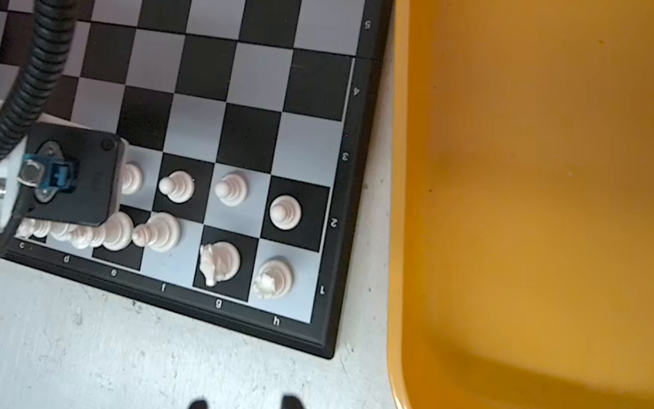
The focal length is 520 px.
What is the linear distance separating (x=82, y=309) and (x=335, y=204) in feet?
0.544

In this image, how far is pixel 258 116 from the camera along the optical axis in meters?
0.273

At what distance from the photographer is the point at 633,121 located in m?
0.267

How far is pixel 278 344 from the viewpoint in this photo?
0.900 ft

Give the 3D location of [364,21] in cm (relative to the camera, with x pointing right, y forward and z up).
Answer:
(1.8, 26.6, 9.0)

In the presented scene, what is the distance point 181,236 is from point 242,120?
68 millimetres

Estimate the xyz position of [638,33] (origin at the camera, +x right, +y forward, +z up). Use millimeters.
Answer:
(143, 266, 78)

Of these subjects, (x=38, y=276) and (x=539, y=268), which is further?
(x=38, y=276)

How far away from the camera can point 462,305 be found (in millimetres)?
276

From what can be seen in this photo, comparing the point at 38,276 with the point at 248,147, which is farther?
the point at 38,276

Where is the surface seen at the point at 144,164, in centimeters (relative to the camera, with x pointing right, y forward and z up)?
(-10.5, 28.0, 2.1)

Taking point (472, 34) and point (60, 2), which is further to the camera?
point (472, 34)

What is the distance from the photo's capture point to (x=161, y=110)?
27.9 cm

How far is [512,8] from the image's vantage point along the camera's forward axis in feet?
0.889

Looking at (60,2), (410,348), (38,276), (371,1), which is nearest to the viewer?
(60,2)

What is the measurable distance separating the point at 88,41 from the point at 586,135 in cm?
27.0

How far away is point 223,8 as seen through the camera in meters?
0.274

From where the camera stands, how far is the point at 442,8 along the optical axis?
0.274 meters

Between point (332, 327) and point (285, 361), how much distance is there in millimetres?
38

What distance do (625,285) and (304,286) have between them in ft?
0.477

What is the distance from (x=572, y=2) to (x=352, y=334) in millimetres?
190

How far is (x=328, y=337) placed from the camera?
27.0 cm

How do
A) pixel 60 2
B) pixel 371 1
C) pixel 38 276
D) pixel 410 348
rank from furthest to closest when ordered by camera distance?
pixel 38 276 → pixel 371 1 → pixel 410 348 → pixel 60 2
